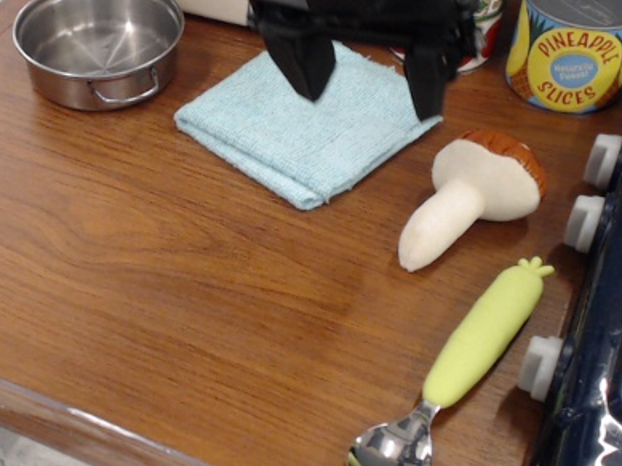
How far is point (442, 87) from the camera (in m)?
0.391
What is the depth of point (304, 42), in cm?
42.0
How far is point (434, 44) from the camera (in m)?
0.377
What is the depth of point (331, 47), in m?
0.446
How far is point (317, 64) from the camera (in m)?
0.437
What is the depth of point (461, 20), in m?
0.361
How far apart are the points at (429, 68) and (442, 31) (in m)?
0.015
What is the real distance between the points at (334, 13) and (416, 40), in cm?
3.4
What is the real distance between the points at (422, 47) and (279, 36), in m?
0.063
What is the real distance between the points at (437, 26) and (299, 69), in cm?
6.9
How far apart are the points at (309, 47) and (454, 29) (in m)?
0.071
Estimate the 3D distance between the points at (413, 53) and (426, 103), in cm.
3.1
